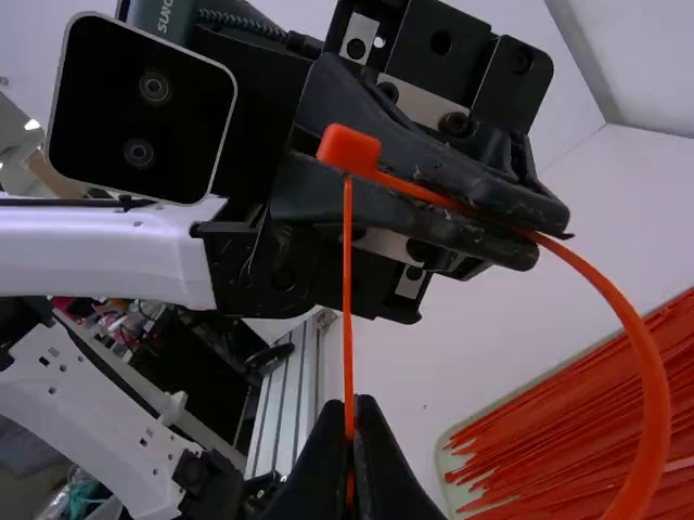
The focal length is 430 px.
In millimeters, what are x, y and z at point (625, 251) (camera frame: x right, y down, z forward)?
(334, -16, 509)

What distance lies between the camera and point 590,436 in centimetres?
37.5

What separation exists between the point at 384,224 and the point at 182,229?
0.180 meters

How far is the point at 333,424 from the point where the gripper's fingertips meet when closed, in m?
0.018

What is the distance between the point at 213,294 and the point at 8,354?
0.615ft

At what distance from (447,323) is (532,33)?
49.3 centimetres

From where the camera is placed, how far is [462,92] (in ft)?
0.427

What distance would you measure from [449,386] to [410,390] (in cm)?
6.2

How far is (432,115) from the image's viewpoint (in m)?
0.120

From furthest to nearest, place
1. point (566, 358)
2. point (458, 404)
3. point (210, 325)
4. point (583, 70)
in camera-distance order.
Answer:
point (210, 325) → point (583, 70) → point (458, 404) → point (566, 358)

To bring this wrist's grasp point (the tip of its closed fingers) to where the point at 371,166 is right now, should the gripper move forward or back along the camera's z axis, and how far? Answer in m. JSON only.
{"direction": "back", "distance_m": 0.030}

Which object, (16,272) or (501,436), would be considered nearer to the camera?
(16,272)

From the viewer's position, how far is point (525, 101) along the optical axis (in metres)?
0.126

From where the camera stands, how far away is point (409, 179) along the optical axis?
0.068 metres

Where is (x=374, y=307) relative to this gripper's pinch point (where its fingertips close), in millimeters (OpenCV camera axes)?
(9, -20, 59)

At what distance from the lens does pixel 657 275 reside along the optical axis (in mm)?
456

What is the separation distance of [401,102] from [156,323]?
2081 mm

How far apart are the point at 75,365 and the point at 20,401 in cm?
4.1

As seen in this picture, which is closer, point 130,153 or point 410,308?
point 130,153

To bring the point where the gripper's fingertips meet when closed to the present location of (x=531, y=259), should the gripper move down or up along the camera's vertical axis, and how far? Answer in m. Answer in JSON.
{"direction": "up", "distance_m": 0.036}

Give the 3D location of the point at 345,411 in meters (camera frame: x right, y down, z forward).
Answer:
(-0.001, 0.029, 0.083)

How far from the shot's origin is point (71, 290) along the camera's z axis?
258 millimetres

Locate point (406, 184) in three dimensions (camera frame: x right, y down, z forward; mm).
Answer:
(9, -12, 66)

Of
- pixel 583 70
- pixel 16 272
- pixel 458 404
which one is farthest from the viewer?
pixel 583 70

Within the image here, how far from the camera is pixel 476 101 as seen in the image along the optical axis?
125 millimetres

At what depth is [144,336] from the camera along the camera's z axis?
188.7cm

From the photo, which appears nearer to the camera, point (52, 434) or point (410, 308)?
point (410, 308)
